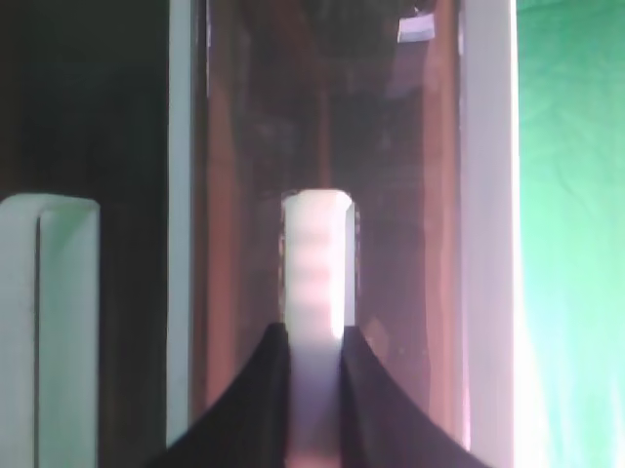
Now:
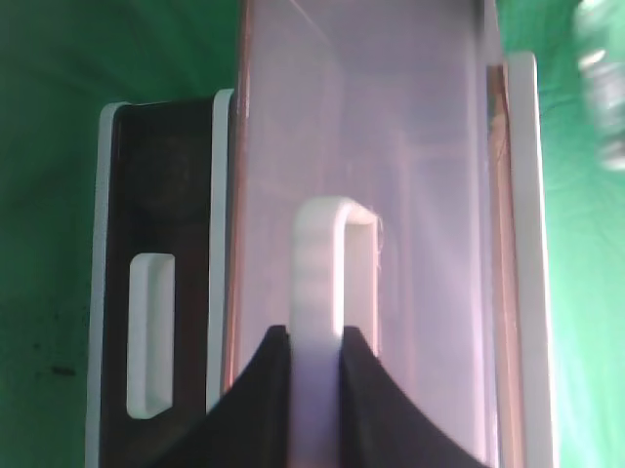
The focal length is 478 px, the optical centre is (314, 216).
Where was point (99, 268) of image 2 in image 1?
out of view
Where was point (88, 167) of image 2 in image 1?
out of view
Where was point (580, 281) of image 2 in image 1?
[536, 244]
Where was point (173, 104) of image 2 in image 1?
out of view
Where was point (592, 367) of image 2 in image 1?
[546, 353]
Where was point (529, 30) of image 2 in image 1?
out of view
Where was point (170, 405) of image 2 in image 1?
out of view
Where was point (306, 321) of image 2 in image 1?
moved
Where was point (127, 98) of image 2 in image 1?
out of view
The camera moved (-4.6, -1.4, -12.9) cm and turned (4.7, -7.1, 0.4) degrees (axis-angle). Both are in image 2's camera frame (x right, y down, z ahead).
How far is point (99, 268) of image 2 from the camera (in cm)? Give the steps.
In image 1: out of view, so can't triangulate
Depth ≈ 34.3 cm
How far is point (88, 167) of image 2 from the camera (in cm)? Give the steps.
In image 1: out of view, so can't triangulate
Depth ≈ 34.9 cm
